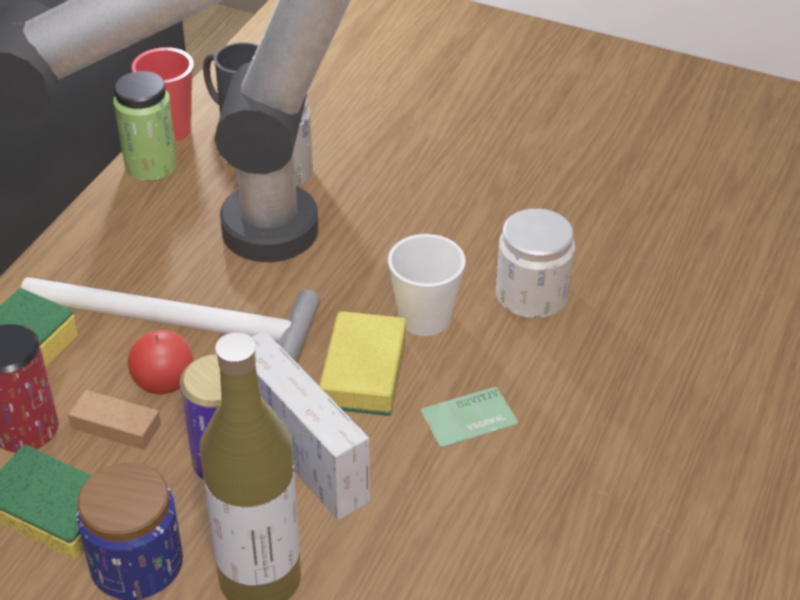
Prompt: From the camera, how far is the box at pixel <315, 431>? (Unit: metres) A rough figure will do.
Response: 1.3 m

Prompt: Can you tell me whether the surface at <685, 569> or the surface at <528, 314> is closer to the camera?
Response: the surface at <685, 569>

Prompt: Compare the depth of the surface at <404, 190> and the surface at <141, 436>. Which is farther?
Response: the surface at <404, 190>

